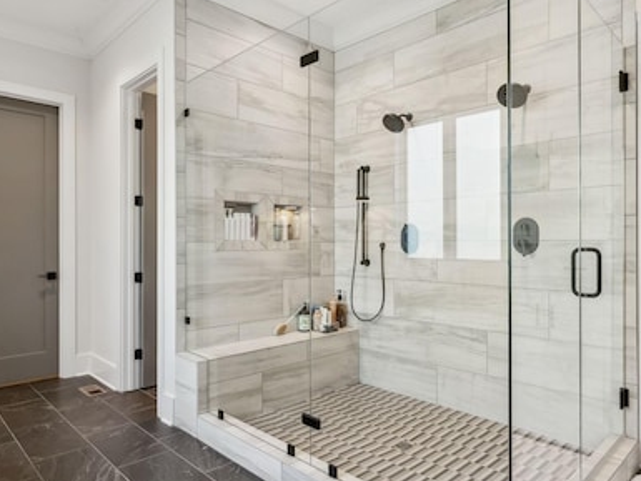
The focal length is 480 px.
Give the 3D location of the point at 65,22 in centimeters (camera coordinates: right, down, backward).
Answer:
(-197, -171, -400)

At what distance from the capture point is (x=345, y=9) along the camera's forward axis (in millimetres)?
2780

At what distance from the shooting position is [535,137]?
6.33 ft

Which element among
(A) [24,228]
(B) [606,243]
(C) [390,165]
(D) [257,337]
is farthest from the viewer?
(A) [24,228]

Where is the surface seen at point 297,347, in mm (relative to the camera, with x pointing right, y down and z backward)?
(-137, 695, -3137)

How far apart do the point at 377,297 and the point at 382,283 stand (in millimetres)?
114

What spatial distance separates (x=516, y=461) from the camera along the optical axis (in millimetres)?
1647

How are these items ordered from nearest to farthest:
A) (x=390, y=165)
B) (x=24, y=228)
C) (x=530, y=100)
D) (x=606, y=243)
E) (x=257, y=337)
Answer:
1. (x=530, y=100)
2. (x=606, y=243)
3. (x=390, y=165)
4. (x=257, y=337)
5. (x=24, y=228)

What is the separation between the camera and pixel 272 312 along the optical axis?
3379mm

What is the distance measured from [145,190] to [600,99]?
10.6 ft

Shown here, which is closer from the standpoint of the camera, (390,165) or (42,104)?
(390,165)

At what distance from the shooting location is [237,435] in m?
2.60

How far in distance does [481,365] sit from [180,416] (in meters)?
1.87

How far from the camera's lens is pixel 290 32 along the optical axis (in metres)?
3.14

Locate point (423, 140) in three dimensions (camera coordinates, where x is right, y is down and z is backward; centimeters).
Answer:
(57, -54, -256)

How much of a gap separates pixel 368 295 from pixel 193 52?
1956 mm

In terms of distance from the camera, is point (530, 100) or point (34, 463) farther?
point (34, 463)

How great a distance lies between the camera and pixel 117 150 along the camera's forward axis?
153 inches

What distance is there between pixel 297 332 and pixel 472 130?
5.81 feet

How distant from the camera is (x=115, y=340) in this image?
388 centimetres

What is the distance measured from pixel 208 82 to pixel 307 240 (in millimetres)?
1229

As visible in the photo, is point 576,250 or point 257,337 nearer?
point 576,250

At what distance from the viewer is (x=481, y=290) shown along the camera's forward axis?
2.31 m
